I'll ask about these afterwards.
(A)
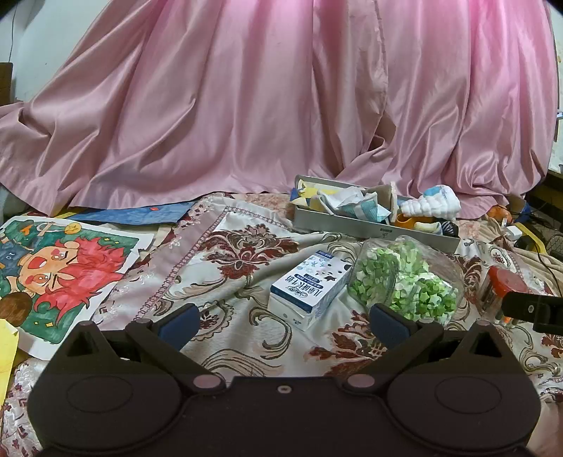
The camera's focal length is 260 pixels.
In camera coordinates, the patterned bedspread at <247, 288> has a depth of 291 millimetres.
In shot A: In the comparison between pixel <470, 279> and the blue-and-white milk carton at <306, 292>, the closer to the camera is the blue-and-white milk carton at <306, 292>.
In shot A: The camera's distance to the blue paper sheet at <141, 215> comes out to 420 millimetres.
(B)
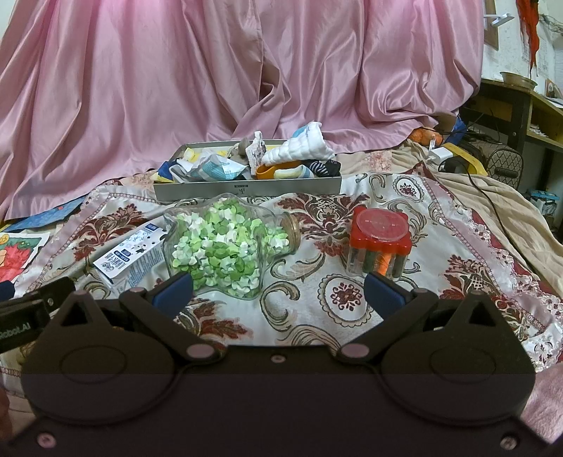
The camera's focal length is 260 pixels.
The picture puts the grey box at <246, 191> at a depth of 467 millimetres.
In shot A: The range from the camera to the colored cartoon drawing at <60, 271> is 246 millimetres.
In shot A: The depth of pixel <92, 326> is 75 millimetres.
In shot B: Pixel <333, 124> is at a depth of 774 millimetres.
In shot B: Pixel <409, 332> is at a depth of 62 millimetres.
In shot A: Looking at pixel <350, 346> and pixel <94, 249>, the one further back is pixel <94, 249>.
